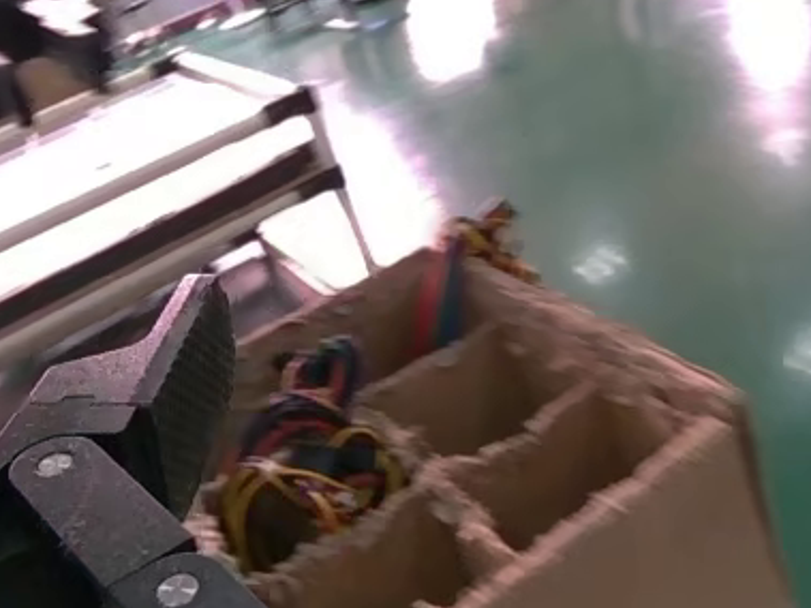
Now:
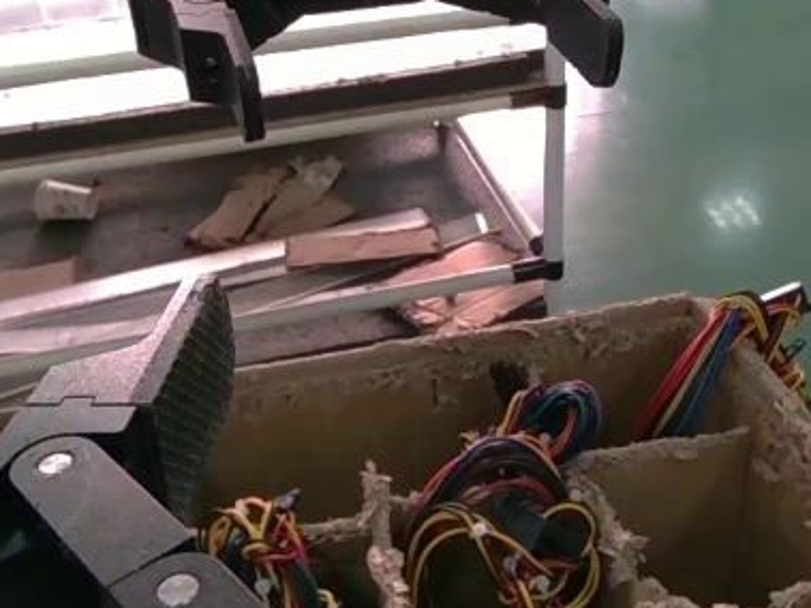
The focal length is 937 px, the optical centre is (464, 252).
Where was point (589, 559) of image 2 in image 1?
[385, 467]
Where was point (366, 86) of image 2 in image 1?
[161, 226]
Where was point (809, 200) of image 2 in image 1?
[632, 206]
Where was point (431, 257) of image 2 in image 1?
hidden
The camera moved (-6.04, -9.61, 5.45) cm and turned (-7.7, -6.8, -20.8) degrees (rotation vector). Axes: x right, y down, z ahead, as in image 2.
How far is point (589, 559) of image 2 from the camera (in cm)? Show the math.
In image 1: (385, 467)
Lens distortion: small
Without the rotation = (385, 467) rotated by (7.7, 6.8, 20.8) degrees = (448, 318)
Disparity in y = 318 - 559 = -241 px
Pixels from centre = 318 - 252 = 66 px
Depth = (focal length * move down - pixels from centre * move ahead) / disparity = (937 * (-9.61) - 66 * 5.45) / (-241) = (-9004.57 - 359.7) / (-241) = -9364.27 / (-241) = 38.9 cm
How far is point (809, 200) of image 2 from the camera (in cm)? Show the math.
In image 1: (632, 206)
Lens distortion: small
Without the rotation = (632, 206) rotated by (7.7, 6.8, 20.8) degrees = (779, 164)
Disparity in y = 164 - 200 = -36 px
Pixels from centre = 164 - 252 = -88 px
Depth = (focal length * move down - pixels from centre * move ahead) / disparity = (937 * (-9.61) - (-88) * 5.45) / (-36) = (-9004.57 - (-479.6)) / (-36) = -8524.97 / (-36) = 236.8 cm
